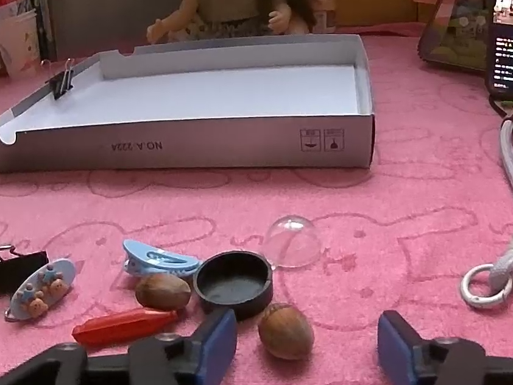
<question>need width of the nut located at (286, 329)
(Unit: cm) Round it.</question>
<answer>About 2 cm</answer>
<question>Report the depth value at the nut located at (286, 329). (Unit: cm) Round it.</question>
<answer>About 16 cm</answer>
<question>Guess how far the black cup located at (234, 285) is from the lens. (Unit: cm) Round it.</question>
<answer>About 20 cm</answer>
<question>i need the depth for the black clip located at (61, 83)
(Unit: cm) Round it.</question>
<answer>About 40 cm</answer>
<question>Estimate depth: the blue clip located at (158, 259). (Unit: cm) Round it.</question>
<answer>About 20 cm</answer>
